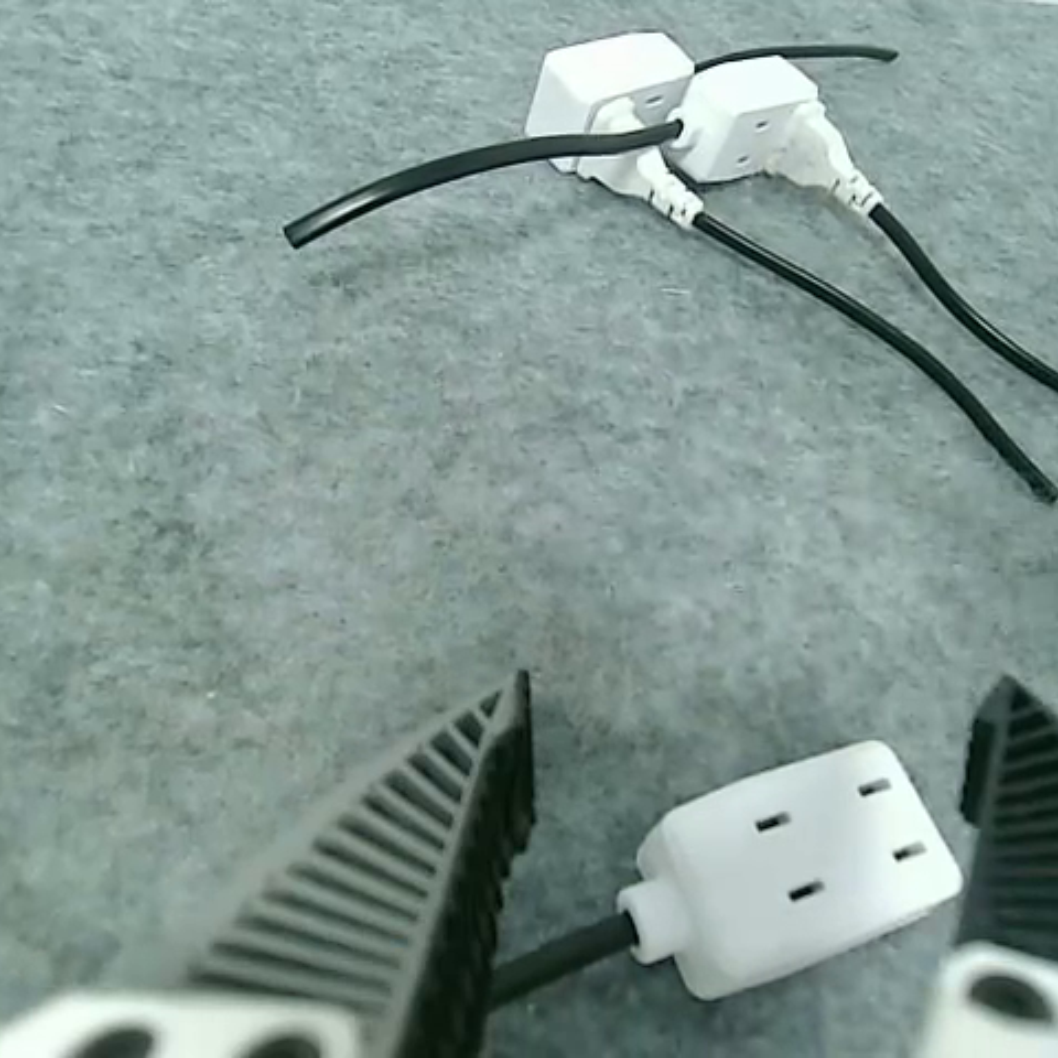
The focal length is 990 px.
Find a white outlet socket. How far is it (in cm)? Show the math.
Location: (803, 867)
Edge pixels: (637, 928), (926, 813)
Apparent size = sqrt((926 - 637)^2 + (928 - 813)^2) = 311 px
True size ≈ 5.6 cm
Depth = focal length * true size / apparent size = 990 * 5.6 / 311 = 17.8 cm
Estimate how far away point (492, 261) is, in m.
0.271
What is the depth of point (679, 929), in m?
0.161
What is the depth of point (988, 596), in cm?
24.0
